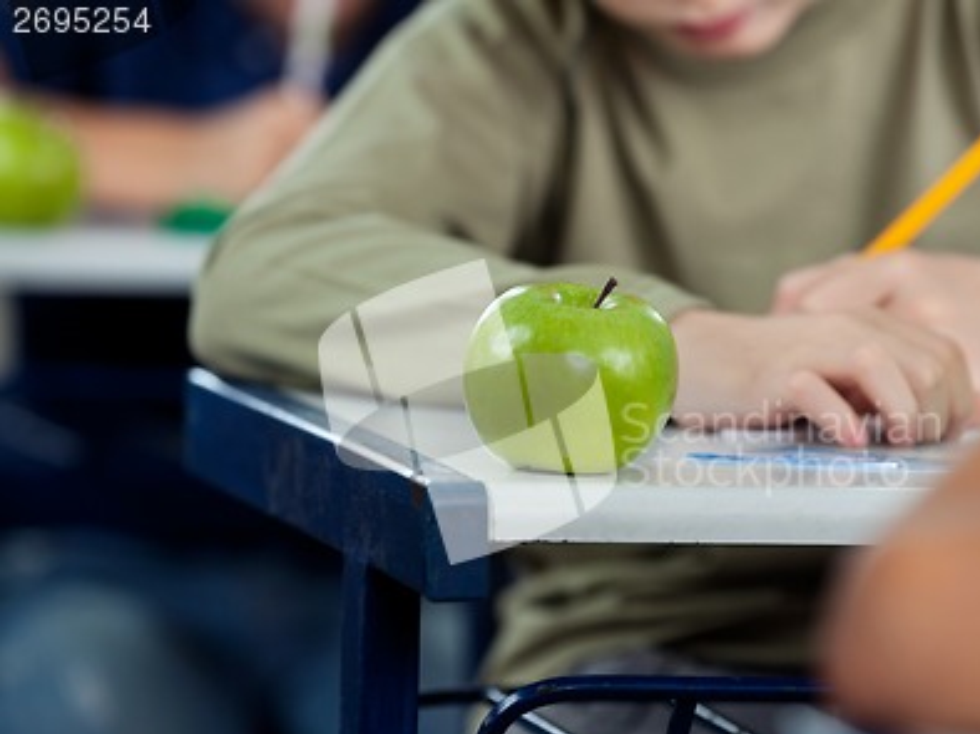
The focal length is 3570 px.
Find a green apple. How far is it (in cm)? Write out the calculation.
Position in the image: (570, 376)
Opposite edges: (463, 381), (677, 374)
Apparent size = sqrt((677 - 463)^2 + (381 - 374)^2) = 214 px
Actual size: about 7.3 cm
Distance from the camera = focal length * actual size / apparent size = 3570 * 7.3 / 214 = 121.8 cm
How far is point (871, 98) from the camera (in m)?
1.639
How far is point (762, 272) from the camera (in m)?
1.629
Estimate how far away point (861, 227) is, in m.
1.631
